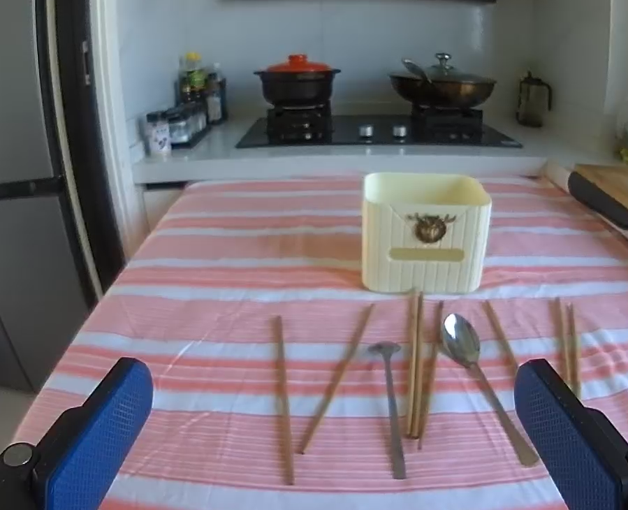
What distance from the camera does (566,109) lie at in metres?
1.160

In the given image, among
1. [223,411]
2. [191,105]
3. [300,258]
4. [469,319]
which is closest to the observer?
[223,411]

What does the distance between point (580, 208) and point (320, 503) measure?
2.661 ft

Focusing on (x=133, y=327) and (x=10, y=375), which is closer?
(x=133, y=327)

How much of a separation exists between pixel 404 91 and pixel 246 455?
1068 mm

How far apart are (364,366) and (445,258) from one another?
18.1 cm

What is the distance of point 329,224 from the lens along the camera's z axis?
2.444 feet

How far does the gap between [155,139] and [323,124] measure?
0.463 m

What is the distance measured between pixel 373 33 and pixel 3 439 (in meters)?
1.904

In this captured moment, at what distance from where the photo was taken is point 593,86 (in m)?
0.992

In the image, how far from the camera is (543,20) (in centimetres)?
120.6

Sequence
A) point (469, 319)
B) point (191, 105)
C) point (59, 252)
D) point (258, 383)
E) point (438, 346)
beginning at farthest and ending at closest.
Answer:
point (191, 105) → point (59, 252) → point (469, 319) → point (438, 346) → point (258, 383)

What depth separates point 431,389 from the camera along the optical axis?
0.395 m

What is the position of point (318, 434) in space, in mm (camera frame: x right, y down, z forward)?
(3, 158, 359)

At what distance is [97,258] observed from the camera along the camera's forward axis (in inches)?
39.89

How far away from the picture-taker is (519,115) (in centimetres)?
136.2

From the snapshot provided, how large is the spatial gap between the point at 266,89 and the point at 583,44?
0.969m

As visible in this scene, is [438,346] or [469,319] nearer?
[438,346]

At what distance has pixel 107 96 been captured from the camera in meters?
0.839

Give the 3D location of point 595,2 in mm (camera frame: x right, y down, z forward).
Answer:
(801, -718, 883)

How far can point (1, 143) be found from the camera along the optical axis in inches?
34.91

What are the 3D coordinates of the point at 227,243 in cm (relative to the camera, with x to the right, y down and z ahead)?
(-14.1, -1.8, 69.3)

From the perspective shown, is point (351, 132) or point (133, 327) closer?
point (133, 327)
